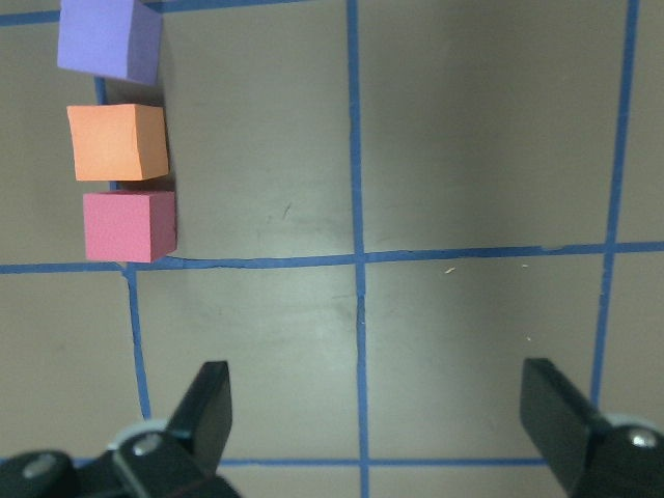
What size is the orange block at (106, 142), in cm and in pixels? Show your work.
Actual size ≈ 7.8 cm
Opposite edges: (73, 144), (165, 140)
Size in pixels = √((165 − 73)² + (144 − 140)²) = 92 px
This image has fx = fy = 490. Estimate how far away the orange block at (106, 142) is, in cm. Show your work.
Depth = focal length × actual size ÷ size in pixels = 490 × 7.8 ÷ 92 = 41.5 cm
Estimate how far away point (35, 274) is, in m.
0.508
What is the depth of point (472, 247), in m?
0.476
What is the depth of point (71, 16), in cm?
38.0
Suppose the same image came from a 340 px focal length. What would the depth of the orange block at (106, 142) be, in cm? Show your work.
Depth = focal length × actual size ÷ size in pixels = 340 × 7.8 ÷ 92 = 28.8 cm
